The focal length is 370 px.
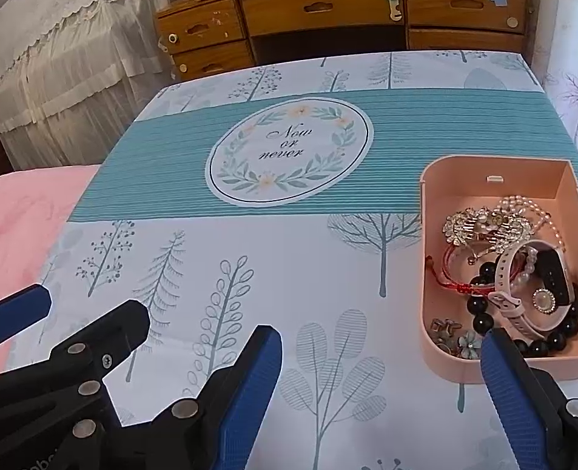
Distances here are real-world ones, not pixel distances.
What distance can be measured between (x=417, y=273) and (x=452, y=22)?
0.870 meters

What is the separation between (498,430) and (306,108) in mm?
420

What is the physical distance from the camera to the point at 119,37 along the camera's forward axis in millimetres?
1094

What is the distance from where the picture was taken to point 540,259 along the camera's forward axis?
0.215m

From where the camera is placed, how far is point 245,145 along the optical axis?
44.7 centimetres

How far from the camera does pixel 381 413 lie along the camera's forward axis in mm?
213

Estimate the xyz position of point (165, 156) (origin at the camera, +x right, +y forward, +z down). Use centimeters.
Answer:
(-17.6, 49.1, -10.6)

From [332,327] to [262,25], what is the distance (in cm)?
103.6

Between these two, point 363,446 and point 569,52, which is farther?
point 569,52

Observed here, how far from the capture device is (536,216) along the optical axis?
265mm

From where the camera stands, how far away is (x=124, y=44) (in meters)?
1.115

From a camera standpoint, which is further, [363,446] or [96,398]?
[363,446]

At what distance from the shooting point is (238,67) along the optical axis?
1155 mm

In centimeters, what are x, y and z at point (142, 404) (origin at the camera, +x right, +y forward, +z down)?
(-12.7, 26.6, 13.3)

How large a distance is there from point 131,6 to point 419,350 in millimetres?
1447

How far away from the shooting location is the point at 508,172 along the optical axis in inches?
10.58

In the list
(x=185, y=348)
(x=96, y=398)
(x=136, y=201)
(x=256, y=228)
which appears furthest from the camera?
(x=136, y=201)

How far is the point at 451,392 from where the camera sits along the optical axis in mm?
207

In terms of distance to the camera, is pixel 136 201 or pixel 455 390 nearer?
pixel 455 390

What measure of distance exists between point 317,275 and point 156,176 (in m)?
0.282

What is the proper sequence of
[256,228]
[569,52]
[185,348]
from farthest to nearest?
[569,52] > [256,228] > [185,348]

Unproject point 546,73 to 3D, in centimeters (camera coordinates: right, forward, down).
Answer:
(51.3, 58.6, -35.1)

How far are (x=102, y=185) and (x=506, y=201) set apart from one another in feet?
1.699
